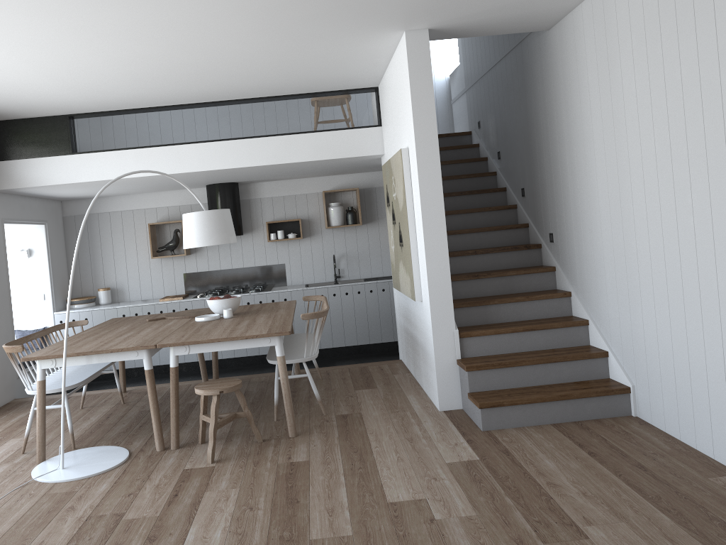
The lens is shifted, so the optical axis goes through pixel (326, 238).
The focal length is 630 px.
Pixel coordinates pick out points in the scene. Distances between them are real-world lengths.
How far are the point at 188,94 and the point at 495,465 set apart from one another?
4.24m

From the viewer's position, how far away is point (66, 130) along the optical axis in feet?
20.8

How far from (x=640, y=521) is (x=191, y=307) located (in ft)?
19.1

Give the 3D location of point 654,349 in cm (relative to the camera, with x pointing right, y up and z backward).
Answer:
(202, -68, -387)

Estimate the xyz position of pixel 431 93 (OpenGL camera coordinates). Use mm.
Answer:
(775, 1082, -4662)

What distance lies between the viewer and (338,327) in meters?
7.76

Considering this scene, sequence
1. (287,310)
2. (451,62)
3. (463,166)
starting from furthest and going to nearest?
(451,62) → (463,166) → (287,310)

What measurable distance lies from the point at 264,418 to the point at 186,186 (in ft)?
6.45

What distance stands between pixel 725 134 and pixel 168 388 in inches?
205

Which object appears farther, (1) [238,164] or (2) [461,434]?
(1) [238,164]

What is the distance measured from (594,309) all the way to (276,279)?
4516 mm

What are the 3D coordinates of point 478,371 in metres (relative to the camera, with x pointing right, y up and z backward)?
(1.07, -0.94, -4.43)

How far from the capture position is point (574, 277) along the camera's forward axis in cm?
495

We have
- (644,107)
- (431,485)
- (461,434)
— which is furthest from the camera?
(461,434)

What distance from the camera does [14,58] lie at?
443 cm

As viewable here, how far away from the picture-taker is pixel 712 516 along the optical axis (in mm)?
2768

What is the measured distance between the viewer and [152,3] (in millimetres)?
3668

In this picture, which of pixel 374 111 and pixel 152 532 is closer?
pixel 152 532

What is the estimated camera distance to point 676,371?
365cm

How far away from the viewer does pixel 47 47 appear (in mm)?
4260

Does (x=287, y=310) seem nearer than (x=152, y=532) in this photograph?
No

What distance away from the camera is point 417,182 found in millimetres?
4726

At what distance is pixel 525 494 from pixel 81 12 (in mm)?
3639
